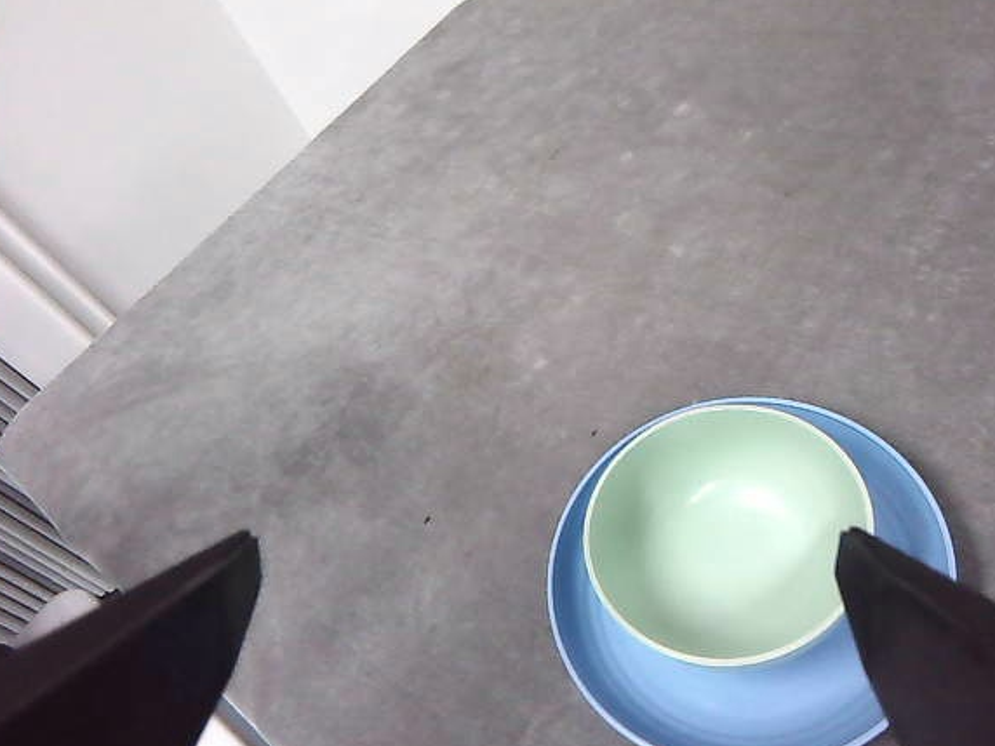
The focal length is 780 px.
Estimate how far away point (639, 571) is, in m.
0.414
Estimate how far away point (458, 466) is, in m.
0.525
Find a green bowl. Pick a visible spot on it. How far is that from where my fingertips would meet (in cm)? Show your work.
Where the fingertips would meet: pixel (554, 554), depth ≈ 12.3 cm
Green bowl: pixel (717, 517), depth ≈ 43.5 cm
Ahead = object depth - fingertip depth = 43.5 - 12.3 = 31.2 cm
Right of the fingertips ≈ 9.3 cm
Down from the fingertips ≈ 5.4 cm
Total distance = √(ahead² + right² + down²) = √(31.2² + 9.3² + 5.4²) = 33.0 cm
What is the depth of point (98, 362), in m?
0.751
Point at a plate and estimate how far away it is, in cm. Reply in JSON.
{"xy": [787, 715], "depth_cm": 36.2}
